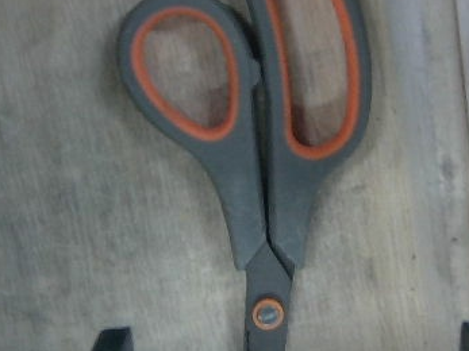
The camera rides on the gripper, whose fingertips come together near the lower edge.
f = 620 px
distance, fingertips to the scissors @ (264, 143) (inches)	3
